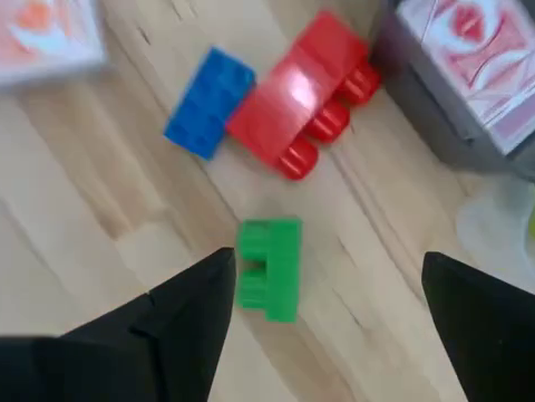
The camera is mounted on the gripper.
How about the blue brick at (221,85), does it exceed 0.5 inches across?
Yes.
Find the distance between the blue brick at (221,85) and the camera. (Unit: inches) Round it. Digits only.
9
